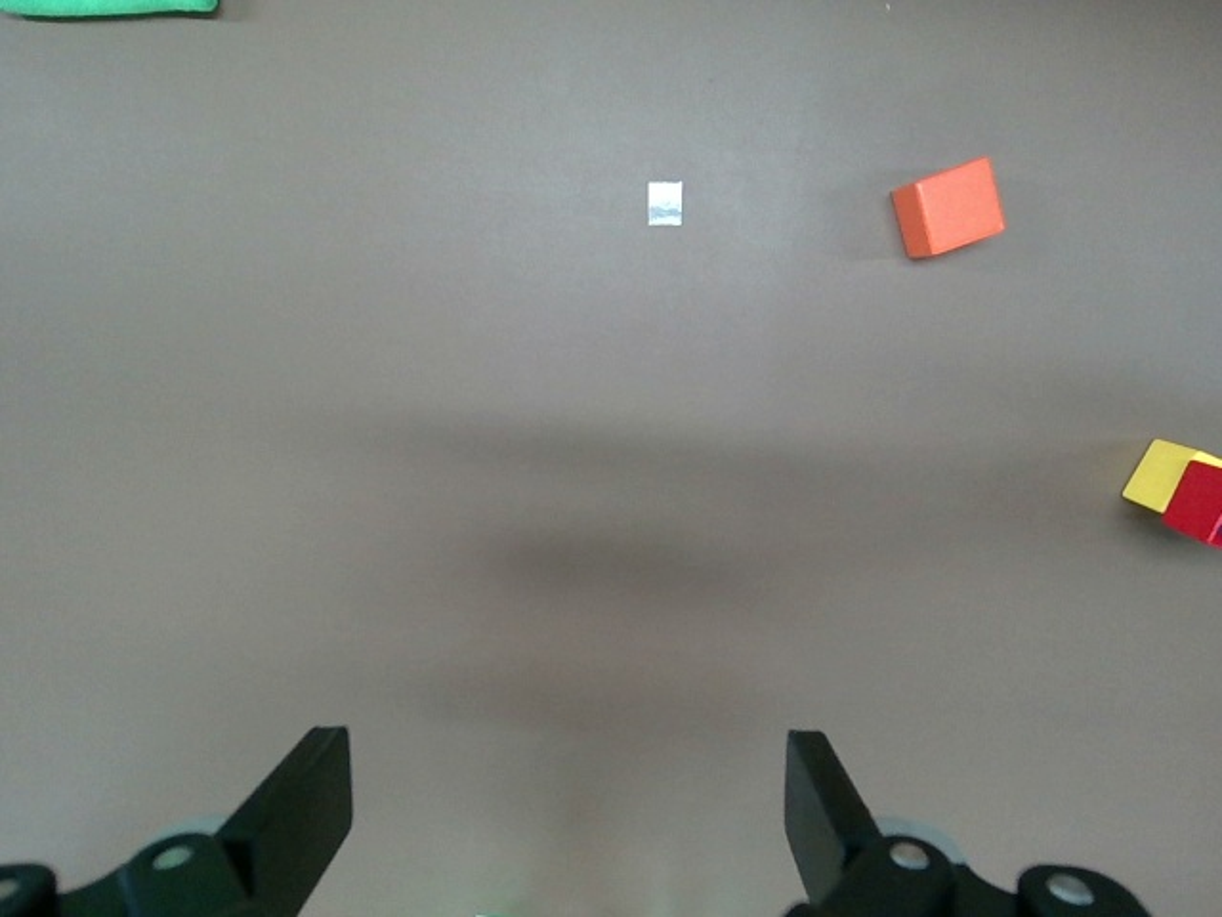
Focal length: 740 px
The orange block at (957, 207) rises 4 centimeters from the table.
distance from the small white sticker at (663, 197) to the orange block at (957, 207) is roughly 20 centimeters
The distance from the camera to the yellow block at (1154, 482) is 54 centimeters.
